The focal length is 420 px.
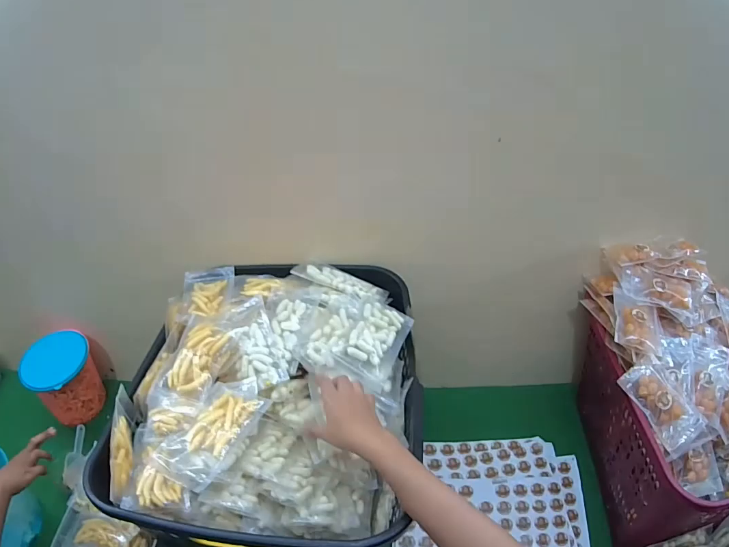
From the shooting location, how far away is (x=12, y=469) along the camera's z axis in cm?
47.6

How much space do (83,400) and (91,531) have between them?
0.42 m

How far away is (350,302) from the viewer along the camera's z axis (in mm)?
712

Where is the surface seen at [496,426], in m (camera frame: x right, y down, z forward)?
(0.314, 0.345, 0.895)

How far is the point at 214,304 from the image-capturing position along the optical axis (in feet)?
2.25

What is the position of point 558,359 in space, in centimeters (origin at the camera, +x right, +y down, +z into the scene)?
(47.5, 19.3, 92.2)

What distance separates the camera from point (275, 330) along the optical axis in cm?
64.8

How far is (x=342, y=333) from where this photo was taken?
64.3 centimetres

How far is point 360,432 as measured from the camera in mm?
441

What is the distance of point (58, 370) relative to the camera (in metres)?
0.78

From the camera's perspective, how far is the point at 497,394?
967 mm

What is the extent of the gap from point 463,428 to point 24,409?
150.3cm

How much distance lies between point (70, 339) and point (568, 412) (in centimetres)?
126.5

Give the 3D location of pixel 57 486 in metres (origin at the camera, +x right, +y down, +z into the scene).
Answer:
(-0.759, 0.508, 0.730)

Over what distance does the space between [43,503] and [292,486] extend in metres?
0.73

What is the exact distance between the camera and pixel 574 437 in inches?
32.99
